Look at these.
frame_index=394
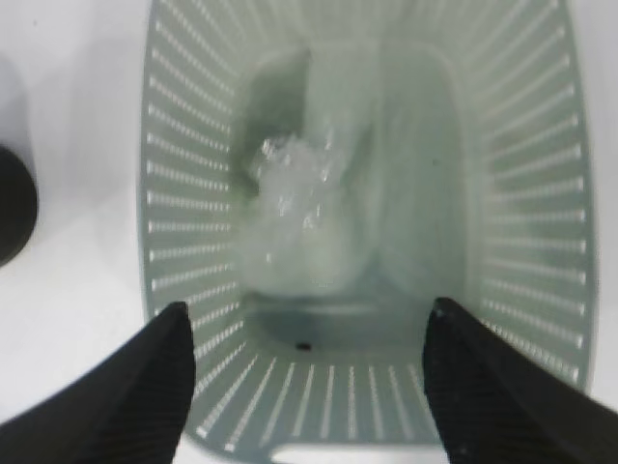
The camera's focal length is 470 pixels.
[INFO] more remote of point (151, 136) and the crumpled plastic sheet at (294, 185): the crumpled plastic sheet at (294, 185)
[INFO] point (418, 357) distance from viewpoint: 9.6 inches
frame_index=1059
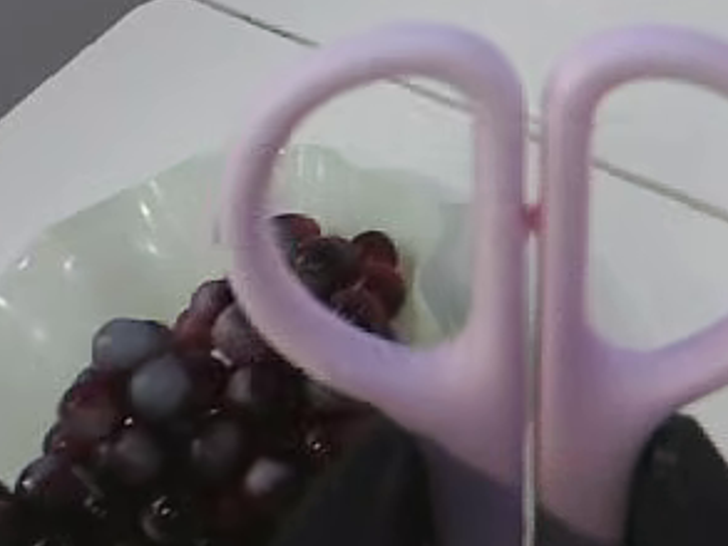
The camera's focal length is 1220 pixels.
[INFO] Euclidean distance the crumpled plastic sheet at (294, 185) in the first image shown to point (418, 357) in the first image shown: 4.3 inches
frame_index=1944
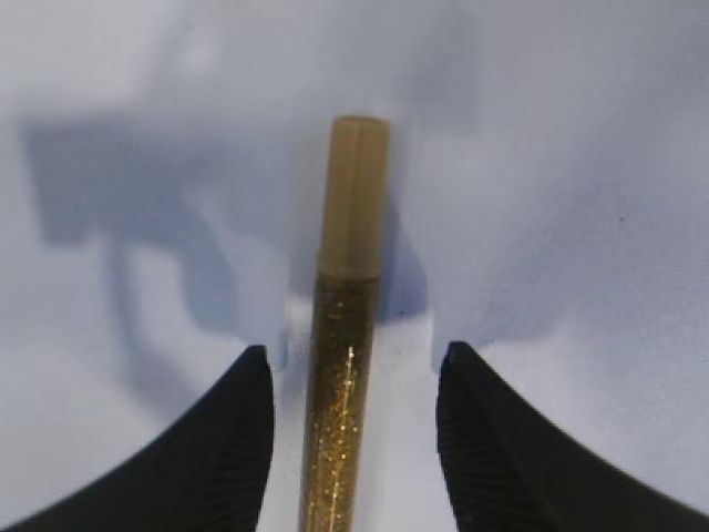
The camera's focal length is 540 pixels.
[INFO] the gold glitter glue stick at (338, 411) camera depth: 4.9 inches
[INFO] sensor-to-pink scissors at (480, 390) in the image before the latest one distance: 4.3 inches
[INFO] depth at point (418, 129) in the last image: 4.6 inches
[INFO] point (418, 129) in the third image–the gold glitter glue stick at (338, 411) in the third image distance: 2.6 inches
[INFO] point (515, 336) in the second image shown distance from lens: 4.3 inches
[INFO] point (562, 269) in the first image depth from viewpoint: 9.5 inches
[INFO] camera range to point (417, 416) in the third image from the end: 9.6 inches
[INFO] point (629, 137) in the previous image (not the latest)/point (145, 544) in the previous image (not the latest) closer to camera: point (145, 544) in the previous image (not the latest)
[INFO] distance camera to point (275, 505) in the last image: 6.0 inches
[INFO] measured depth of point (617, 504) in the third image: 2.5 inches
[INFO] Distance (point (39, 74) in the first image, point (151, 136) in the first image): 4.9 inches
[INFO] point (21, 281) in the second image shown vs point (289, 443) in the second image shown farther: point (21, 281) in the second image shown
